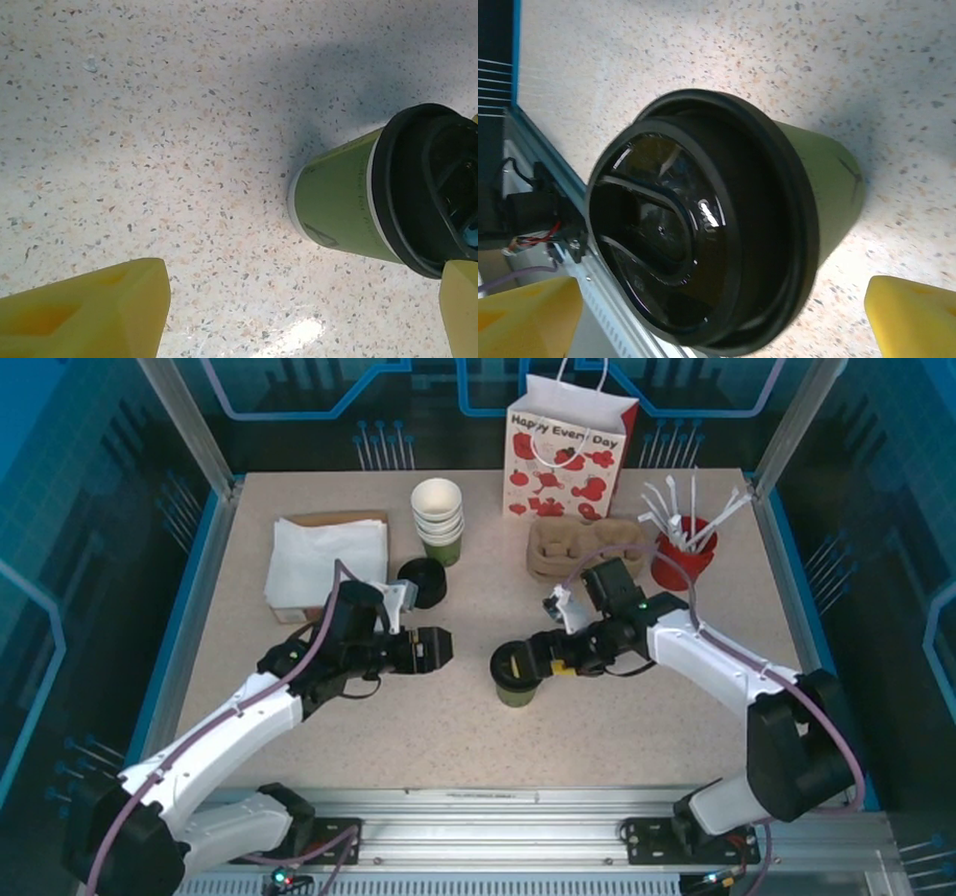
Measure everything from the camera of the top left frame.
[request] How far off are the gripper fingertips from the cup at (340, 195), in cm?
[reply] Around 12.5 cm
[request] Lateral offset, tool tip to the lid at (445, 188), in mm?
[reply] Right by 67 mm
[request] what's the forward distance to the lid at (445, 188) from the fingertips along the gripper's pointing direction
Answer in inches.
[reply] Around 3.7 in
